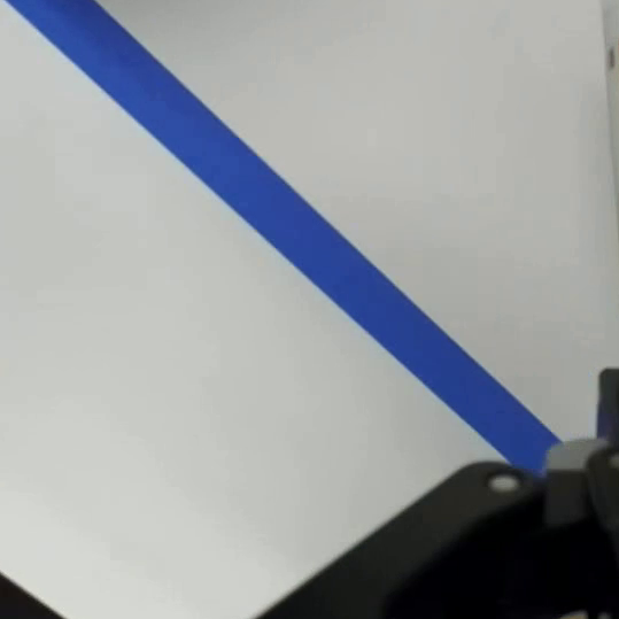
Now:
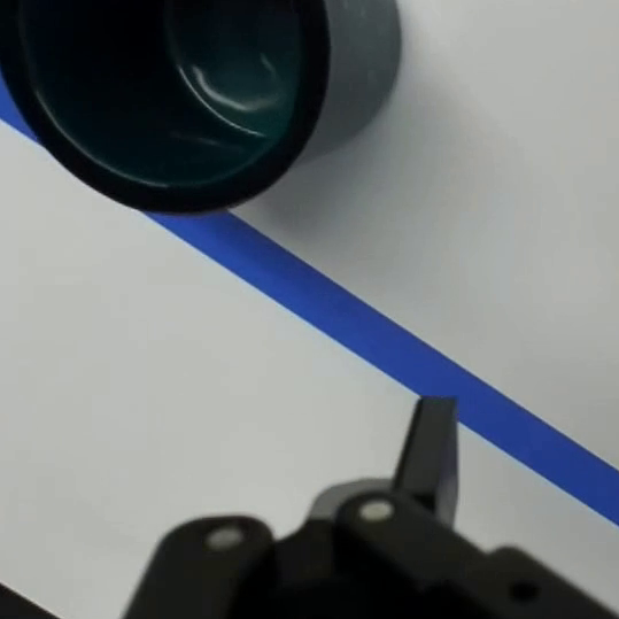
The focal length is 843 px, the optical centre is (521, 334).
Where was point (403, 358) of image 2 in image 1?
[201, 147]
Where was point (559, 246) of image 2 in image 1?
[404, 34]
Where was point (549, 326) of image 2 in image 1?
[378, 134]
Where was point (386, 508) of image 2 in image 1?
on the gripper
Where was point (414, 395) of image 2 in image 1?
[211, 193]
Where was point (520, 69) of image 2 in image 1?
out of view
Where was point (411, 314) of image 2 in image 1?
[214, 85]
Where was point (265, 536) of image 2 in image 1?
on the gripper
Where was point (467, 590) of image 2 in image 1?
on the gripper
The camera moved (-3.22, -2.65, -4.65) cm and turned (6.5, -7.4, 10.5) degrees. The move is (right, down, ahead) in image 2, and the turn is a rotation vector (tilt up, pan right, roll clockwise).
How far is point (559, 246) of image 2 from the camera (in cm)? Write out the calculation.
Match in image 1: (404, 34)
Lens distortion: small
Corrected for the turn = (404, 34) rotated by (-6.5, 7.4, -10.5) degrees = (473, 156)
Shift in y = 156 - 246 = -90 px
Pixels from centre = 156 - 334 = -178 px
Depth = (focal length × move down - pixels from centre × move ahead) / shift = (843 × (-2.65) - (-178) × (-4.65)) / (-90) = (-2233.95 - 827.7) / (-90) = -3061.65 / (-90) = 34.0 cm
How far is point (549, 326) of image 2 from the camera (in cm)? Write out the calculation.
Match in image 1: (378, 134)
Lens distortion: small
Corrected for the turn = (378, 134) rotated by (-6.5, 7.4, -10.5) degrees = (465, 253)
Shift in x = 465 - 549 = -84 px
Pixels from centre = 465 - 521 = -56 px
Depth = (focal length × move right - pixels from centre × move ahead) / shift = (843 × (-3.22) - (-56) × (-4.65)) / (-84) = (-2714.46 - 260.4) / (-84) = -2974.86 / (-84) = 35.4 cm
